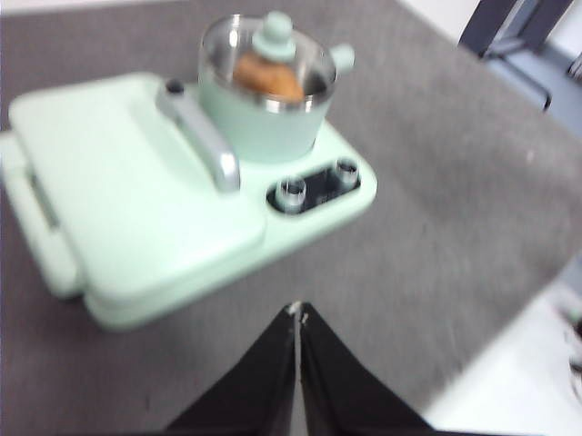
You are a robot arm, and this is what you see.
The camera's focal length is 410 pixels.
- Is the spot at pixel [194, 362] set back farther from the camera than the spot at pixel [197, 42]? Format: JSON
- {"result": false}
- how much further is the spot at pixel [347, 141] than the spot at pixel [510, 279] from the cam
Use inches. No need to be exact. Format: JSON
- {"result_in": 4}
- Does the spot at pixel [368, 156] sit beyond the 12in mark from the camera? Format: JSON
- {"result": true}
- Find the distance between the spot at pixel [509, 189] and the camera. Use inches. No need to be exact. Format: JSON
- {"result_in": 26}
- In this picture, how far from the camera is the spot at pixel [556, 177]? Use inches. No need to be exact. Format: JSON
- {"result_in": 29}
